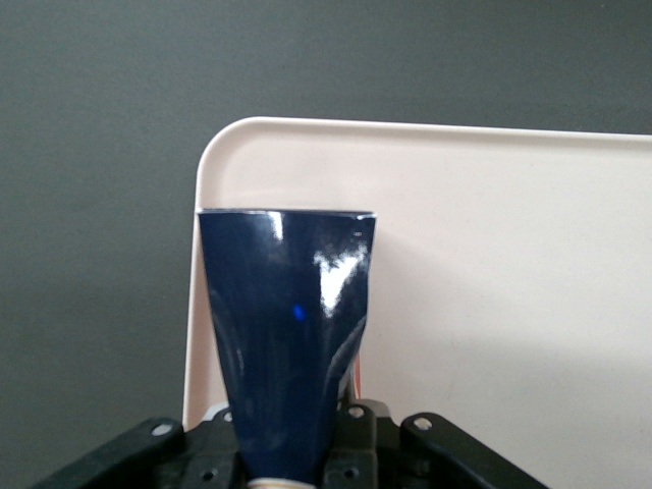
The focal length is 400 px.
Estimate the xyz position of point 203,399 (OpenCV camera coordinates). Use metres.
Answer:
(-0.069, 0.083, 0.217)

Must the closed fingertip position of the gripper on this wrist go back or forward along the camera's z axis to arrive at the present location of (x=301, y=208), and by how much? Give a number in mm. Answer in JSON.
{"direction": "forward", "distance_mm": 55}

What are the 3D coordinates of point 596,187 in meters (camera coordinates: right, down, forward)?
(0.139, -0.032, 0.204)

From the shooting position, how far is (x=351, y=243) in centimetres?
8.2

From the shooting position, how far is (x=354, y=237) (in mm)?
82

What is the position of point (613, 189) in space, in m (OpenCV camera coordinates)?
(0.148, -0.031, 0.204)

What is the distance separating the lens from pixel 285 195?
8.47 inches

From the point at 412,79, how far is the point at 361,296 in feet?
0.55

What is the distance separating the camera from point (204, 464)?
0.09 metres

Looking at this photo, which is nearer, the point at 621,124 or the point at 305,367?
the point at 305,367

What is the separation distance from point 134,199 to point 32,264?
7.3 centimetres

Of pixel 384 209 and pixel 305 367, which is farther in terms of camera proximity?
pixel 384 209

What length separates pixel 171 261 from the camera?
0.22m

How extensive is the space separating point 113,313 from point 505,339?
0.22m

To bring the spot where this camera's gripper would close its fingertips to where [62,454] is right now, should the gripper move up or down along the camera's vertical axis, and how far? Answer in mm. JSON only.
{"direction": "down", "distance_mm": 66}

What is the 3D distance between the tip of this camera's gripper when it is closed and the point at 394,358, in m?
0.07

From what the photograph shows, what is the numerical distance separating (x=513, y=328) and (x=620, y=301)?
2.21 inches

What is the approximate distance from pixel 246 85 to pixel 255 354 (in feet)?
0.59

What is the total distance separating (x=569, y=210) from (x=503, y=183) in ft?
0.12

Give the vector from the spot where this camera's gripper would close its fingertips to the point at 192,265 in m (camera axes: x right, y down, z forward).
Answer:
(-0.064, -0.044, 0.057)

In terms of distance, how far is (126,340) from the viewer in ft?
0.74

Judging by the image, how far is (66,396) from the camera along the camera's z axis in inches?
8.97

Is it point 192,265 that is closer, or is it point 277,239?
point 277,239

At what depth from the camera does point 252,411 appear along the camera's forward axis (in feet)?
0.28

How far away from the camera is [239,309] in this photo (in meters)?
0.08
